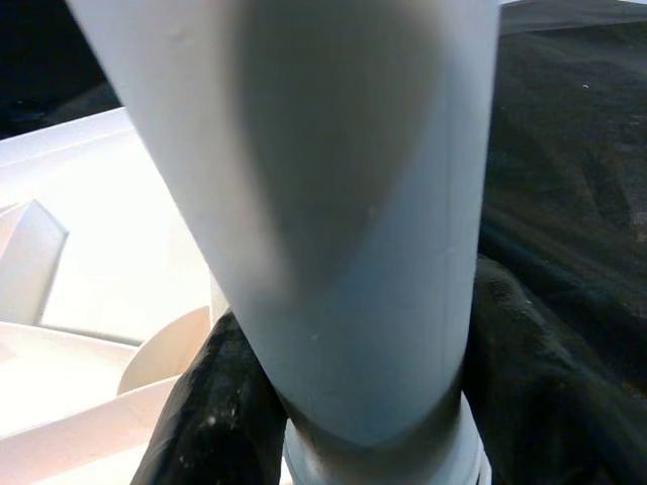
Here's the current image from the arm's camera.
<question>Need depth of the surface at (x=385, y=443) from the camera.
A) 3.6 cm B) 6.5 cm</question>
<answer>B</answer>
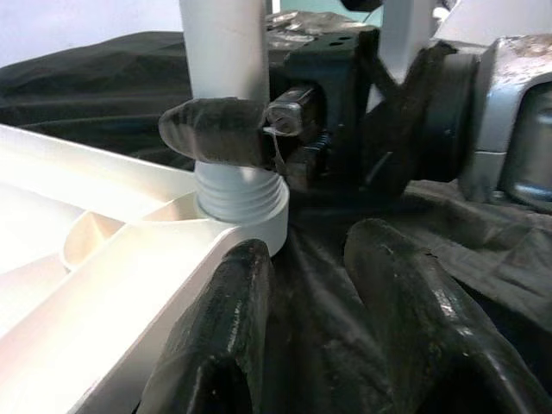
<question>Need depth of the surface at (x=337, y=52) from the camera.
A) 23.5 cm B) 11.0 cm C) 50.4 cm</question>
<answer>B</answer>
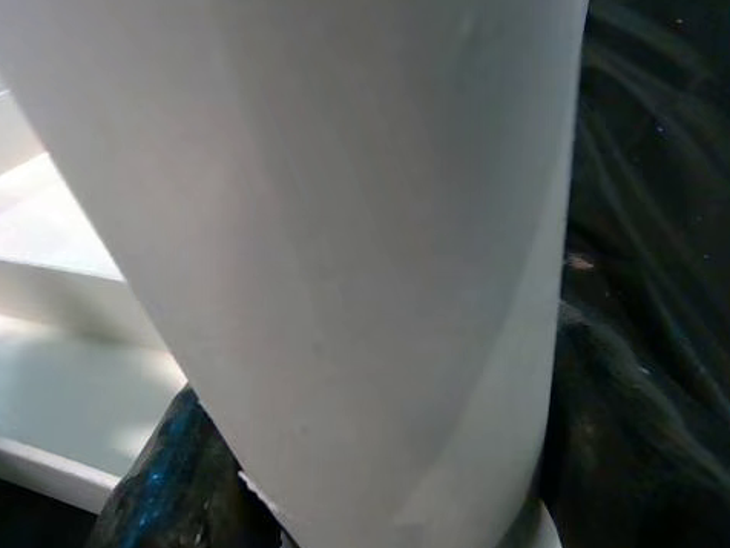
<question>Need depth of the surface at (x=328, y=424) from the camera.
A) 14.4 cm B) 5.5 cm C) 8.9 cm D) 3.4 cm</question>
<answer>B</answer>
